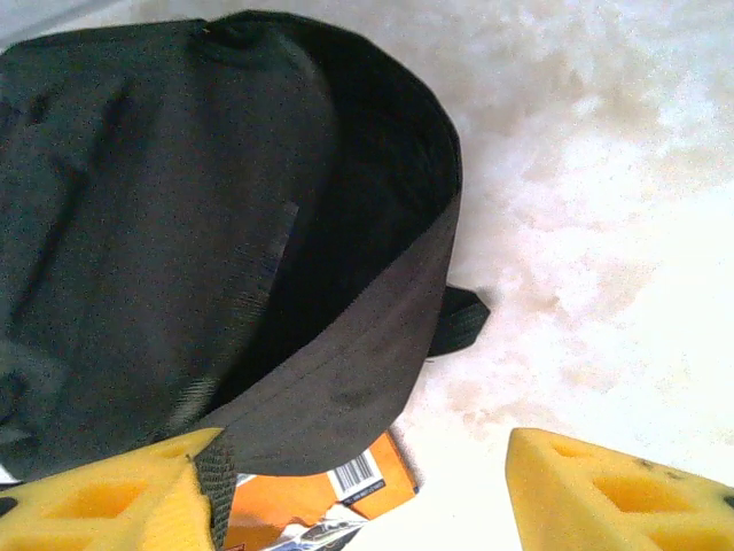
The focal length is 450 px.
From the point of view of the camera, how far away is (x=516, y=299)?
0.294 m

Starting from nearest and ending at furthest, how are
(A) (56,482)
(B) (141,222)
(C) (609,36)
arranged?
(A) (56,482), (B) (141,222), (C) (609,36)

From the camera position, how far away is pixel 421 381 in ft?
1.028

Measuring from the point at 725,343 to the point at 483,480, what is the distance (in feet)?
0.526

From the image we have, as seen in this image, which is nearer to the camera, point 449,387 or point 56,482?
point 56,482

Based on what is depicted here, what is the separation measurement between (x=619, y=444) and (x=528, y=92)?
23.2 centimetres

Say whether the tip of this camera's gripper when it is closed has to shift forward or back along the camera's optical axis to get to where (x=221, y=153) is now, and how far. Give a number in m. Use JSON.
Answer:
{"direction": "forward", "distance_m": 0.156}

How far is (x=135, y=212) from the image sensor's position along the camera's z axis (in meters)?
0.242

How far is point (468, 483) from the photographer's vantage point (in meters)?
0.293

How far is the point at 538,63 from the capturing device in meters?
0.306

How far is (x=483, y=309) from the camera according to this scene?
0.296 meters

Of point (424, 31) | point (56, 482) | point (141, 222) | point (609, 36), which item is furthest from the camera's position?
point (424, 31)

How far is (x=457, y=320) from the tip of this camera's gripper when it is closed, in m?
0.216

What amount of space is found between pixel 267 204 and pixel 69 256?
0.363 feet

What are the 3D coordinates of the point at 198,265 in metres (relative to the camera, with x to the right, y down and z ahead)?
(-0.088, -0.008, 0.236)

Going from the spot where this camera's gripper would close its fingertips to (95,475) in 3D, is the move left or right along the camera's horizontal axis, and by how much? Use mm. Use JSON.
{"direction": "left", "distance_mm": 44}

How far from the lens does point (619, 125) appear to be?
0.921ft

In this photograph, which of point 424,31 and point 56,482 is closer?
point 56,482

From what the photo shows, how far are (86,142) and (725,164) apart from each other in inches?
14.48

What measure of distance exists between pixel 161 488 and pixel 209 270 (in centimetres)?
18.1

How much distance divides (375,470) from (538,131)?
0.253 metres

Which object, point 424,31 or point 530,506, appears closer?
point 530,506

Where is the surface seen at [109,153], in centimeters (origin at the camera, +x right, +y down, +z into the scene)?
(-14.7, -7.3, 25.5)

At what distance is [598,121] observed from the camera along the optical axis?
286mm

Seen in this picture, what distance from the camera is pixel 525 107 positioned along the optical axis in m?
0.306

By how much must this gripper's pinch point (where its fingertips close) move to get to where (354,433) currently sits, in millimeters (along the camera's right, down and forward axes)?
(-7, 47, 150)

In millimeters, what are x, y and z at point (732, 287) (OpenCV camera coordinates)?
(203, 4, 248)
